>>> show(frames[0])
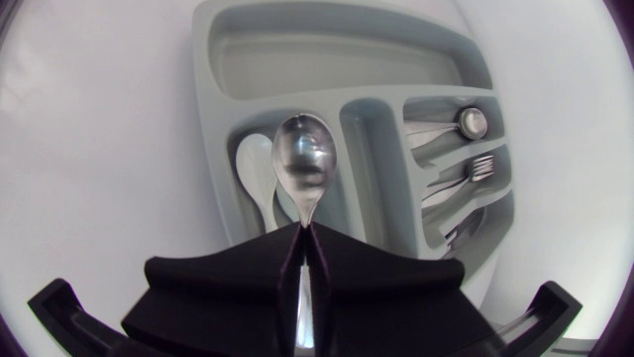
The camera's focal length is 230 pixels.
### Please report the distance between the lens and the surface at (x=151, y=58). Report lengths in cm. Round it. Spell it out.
Twelve centimetres

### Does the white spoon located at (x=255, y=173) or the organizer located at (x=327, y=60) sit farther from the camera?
The organizer

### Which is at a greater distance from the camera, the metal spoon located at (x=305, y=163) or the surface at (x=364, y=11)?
The surface at (x=364, y=11)

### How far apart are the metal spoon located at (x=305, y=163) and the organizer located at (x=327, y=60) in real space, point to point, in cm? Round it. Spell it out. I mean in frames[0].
Twelve centimetres

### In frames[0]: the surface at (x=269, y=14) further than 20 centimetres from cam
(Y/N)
N

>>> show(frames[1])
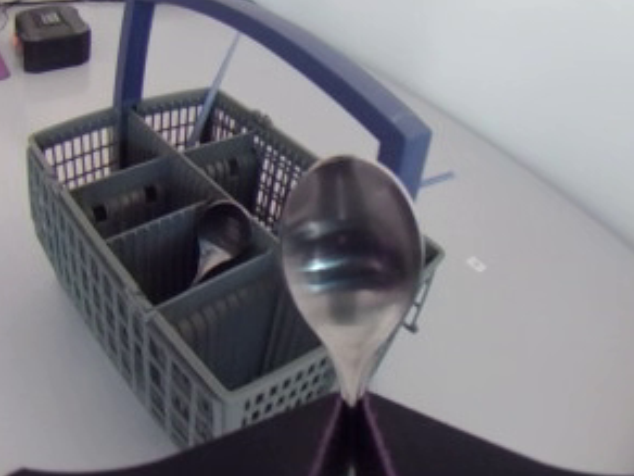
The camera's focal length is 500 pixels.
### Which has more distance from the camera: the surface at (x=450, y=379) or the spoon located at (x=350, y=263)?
The surface at (x=450, y=379)

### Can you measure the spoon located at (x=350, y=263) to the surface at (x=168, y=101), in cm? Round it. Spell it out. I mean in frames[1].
Twenty-eight centimetres

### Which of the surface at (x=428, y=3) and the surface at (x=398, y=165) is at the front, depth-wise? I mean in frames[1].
The surface at (x=398, y=165)

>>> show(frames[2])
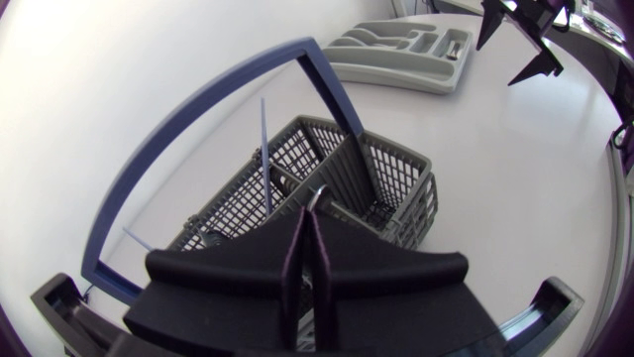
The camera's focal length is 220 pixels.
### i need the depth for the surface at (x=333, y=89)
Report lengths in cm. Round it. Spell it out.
Fourteen centimetres

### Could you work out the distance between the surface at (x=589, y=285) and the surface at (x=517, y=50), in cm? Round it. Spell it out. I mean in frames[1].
Thirty-five centimetres

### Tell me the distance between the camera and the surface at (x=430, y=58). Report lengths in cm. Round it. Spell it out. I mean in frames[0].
Twenty-four centimetres

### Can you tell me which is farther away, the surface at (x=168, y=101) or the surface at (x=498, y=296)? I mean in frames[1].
The surface at (x=498, y=296)

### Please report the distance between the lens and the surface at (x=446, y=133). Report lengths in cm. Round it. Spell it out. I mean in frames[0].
Twenty-three centimetres

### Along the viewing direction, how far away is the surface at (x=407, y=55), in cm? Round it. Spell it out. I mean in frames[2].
Thirty-eight centimetres

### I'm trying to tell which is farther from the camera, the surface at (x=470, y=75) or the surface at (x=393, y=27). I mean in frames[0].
The surface at (x=470, y=75)

